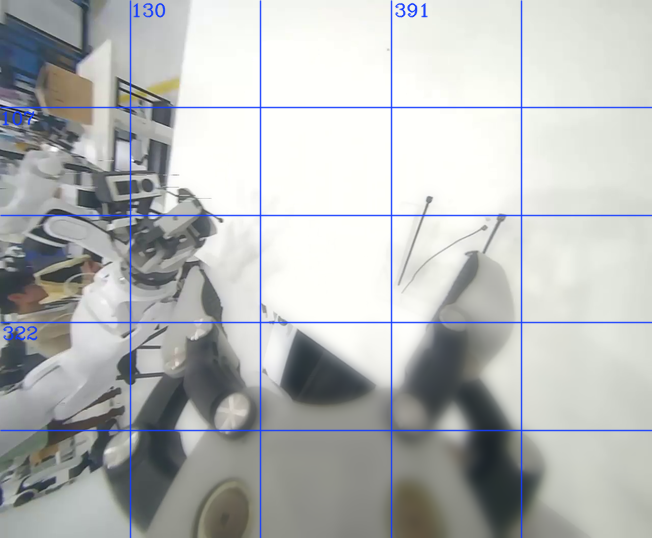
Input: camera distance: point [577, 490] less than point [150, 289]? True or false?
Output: true
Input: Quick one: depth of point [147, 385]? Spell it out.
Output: three hundred one centimetres
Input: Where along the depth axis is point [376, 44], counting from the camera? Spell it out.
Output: twenty-six centimetres
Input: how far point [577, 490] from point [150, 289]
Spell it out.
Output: fifty centimetres
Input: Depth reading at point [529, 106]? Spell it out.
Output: nineteen centimetres
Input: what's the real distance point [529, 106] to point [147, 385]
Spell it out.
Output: four hundred twenty-five centimetres
